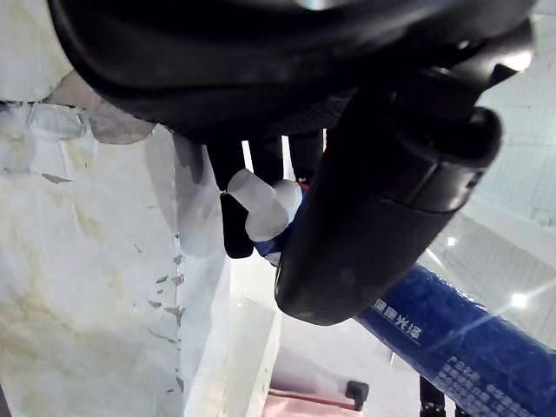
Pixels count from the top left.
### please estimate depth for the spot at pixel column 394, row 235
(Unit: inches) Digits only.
1.9

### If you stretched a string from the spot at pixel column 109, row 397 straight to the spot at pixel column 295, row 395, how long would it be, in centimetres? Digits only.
73.7

